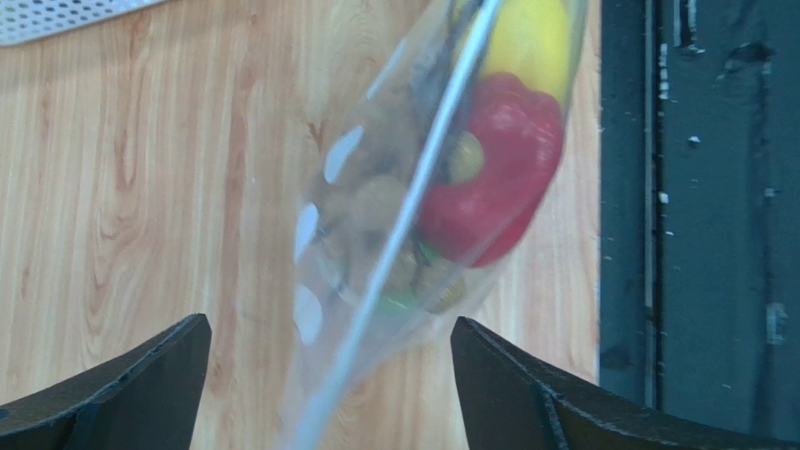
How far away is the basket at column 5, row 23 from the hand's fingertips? 40.2 cm
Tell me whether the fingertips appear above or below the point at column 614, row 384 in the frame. above
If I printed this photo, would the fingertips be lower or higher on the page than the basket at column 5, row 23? lower
